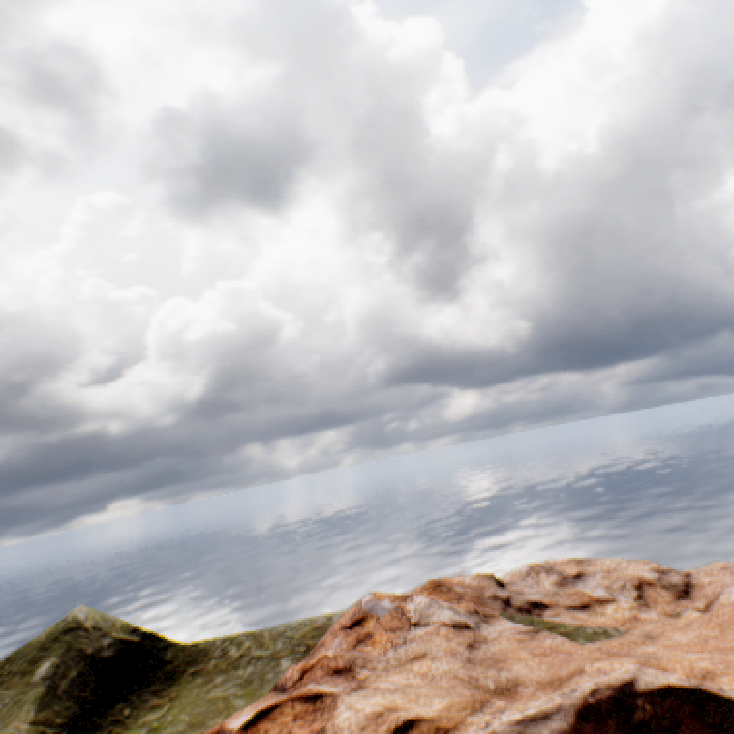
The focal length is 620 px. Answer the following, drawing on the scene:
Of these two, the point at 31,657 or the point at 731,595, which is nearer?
the point at 31,657

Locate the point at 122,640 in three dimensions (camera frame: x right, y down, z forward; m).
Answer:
(-11.76, 13.39, 32.69)

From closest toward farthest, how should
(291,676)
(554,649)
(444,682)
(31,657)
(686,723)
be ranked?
(686,723), (444,682), (291,676), (554,649), (31,657)

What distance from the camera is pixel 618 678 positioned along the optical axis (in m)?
17.4

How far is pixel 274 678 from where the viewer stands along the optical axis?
29.8 meters

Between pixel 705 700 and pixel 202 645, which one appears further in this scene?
pixel 202 645

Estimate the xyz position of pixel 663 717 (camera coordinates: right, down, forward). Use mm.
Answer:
(7914, 9254, 16547)

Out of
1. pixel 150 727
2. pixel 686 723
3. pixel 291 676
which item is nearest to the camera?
pixel 686 723

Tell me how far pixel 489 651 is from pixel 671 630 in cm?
1399

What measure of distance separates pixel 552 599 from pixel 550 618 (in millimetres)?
3115

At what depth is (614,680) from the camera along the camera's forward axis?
1738 cm

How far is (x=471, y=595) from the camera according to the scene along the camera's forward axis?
34.2m

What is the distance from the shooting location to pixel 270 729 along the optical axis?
64.2 ft

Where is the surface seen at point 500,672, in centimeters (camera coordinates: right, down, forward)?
(504, 1119, 2328)

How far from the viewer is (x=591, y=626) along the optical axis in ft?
110

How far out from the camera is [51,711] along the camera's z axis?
2875cm

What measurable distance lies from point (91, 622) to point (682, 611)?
3326cm

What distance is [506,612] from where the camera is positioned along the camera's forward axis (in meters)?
33.7

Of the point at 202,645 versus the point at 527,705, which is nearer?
the point at 527,705

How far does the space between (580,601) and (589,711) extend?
75.7ft

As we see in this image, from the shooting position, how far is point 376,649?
83.4 ft

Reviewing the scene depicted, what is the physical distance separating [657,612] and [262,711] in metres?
27.3

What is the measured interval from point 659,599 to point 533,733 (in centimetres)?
2730
